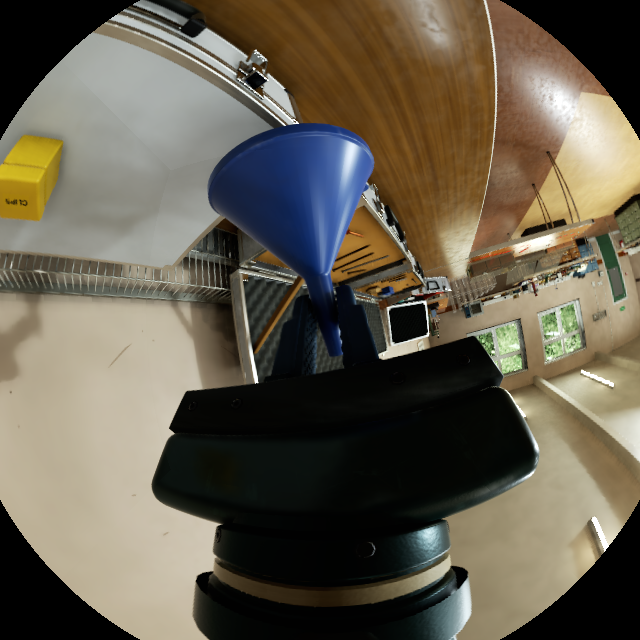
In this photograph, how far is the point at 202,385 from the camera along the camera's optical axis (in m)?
0.45

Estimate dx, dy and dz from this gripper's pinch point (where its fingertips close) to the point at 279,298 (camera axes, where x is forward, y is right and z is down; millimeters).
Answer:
(452, -116, -48)

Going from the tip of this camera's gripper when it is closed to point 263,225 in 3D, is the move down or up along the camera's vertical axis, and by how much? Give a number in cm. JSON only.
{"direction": "up", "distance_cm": 4.0}

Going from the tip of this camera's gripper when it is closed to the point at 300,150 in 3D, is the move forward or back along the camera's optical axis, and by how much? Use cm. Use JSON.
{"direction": "back", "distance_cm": 6.9}

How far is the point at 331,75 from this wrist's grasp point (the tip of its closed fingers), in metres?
0.32

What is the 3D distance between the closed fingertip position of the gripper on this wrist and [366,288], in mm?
913

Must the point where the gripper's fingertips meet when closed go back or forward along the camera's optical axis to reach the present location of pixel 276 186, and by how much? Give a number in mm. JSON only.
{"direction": "back", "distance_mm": 59}

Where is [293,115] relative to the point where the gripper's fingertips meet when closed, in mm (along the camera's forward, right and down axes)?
(12, -32, -207)

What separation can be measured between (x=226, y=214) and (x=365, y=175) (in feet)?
0.30

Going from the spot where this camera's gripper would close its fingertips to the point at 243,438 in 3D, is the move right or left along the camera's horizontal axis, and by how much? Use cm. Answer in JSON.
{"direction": "left", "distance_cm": 2.5}

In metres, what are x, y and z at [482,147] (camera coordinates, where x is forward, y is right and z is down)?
(0.290, 0.364, -0.386)

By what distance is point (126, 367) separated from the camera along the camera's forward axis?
309 mm

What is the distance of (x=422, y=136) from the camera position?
0.29 m

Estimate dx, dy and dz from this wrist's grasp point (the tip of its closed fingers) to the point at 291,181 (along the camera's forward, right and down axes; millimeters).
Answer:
(-60, -18, -55)

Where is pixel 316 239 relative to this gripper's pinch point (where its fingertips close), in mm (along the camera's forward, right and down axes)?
(-36, -6, -32)

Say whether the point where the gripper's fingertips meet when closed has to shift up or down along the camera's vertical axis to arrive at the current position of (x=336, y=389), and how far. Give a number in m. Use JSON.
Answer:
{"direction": "down", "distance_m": 0.032}

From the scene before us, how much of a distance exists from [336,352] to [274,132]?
129 mm

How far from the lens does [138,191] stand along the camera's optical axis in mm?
142

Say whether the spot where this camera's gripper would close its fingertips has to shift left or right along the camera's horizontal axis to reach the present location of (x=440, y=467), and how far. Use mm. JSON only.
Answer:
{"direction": "right", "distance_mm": 21}

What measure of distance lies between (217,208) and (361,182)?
0.302 feet
